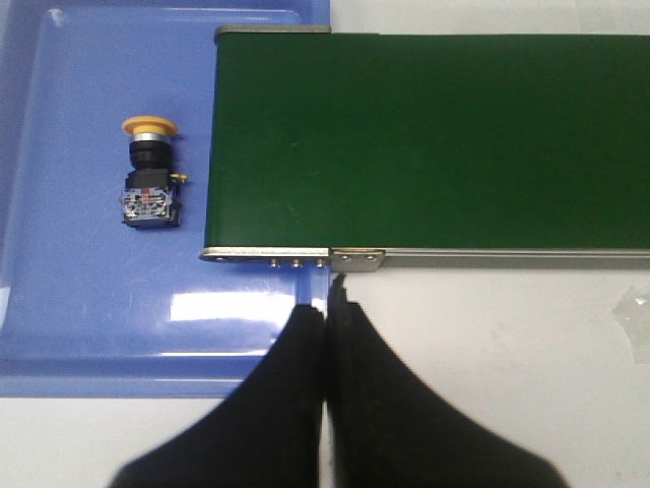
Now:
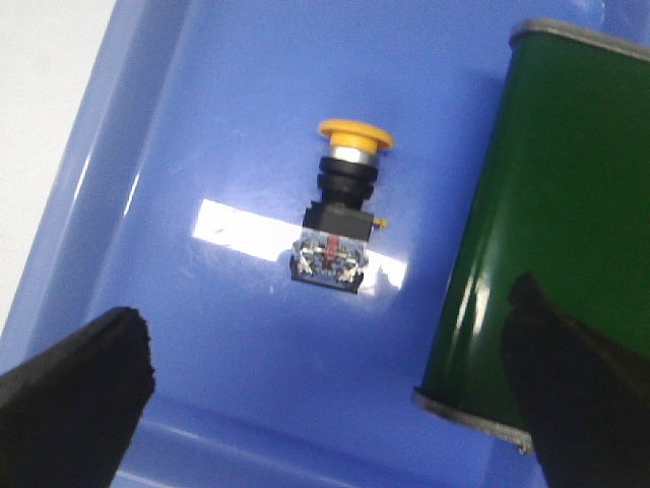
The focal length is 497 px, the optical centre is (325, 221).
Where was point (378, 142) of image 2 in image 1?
[164, 126]
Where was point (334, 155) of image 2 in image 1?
[136, 139]
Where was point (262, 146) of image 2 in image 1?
[98, 155]
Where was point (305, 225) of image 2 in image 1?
[126, 188]
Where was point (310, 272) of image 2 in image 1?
[134, 215]
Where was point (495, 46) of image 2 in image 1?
hidden
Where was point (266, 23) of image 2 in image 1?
[86, 80]
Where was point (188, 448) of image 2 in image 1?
[81, 364]
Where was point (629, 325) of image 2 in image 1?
[313, 176]
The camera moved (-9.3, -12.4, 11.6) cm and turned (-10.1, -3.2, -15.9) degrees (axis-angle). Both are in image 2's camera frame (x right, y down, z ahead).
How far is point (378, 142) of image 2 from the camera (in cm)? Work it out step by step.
Same point in image 1: (164, 126)
Lens distortion: small
Corrected for the turn = (164, 126) rotated by (10.1, 3.2, 15.9) degrees = (231, -5)
Disparity in x = 231 − 378 = -147 px
Pixels from centre = 231 − 325 = -94 px
Depth = (focal length × move right − pixels from centre × move ahead) ÷ disparity = (497 × (-9.3) − (-94) × 11.6) ÷ (-147) = (-4622.1 − (-1090.4)) ÷ (-147) = -3531.7 ÷ (-147) = 24.0 cm
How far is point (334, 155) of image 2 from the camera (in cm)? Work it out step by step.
Same point in image 1: (136, 139)
Lens distortion: small
Corrected for the turn = (136, 139) rotated by (10.1, 3.2, 15.9) degrees = (200, 1)
Disparity in y = 1 − 155 = -154 px
Pixels from centre = 1 − 221 = -220 px
Depth = (focal length × move down − pixels from centre × move ahead) ÷ disparity = (497 × (-12.4) − (-220) × 11.6) ÷ (-154) = (-6162.8 − (-2552)) ÷ (-154) = -3610.8 ÷ (-154) = 23.4 cm
